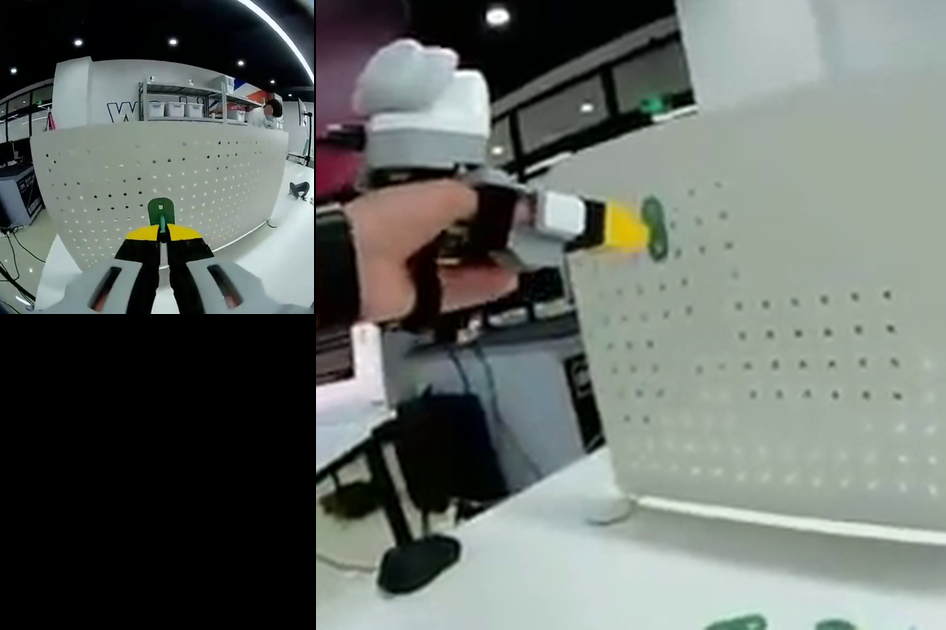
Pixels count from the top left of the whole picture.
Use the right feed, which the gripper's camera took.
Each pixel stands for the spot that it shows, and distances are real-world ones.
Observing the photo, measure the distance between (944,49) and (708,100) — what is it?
1181mm

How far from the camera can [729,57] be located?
2.75 metres

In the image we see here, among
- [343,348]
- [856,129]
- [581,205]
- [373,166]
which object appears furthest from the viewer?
[343,348]

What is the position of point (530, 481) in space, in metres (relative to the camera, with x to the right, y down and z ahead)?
(-0.457, 0.731, 2.580)

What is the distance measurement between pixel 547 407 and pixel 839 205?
7.038 feet

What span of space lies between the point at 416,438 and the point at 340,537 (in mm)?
690

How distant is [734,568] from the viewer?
0.46 m

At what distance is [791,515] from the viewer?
1.651 feet

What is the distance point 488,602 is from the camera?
18.64 inches

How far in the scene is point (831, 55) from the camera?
100.30 inches

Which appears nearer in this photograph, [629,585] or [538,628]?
[538,628]

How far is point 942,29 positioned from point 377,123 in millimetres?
2806

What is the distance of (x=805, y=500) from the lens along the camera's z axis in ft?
1.61

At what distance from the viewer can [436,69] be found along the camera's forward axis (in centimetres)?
28.2

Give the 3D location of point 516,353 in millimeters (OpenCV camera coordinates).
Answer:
(-484, 156, 2495)

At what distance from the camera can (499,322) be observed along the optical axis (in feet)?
10.19

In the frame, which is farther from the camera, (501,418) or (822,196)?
(501,418)
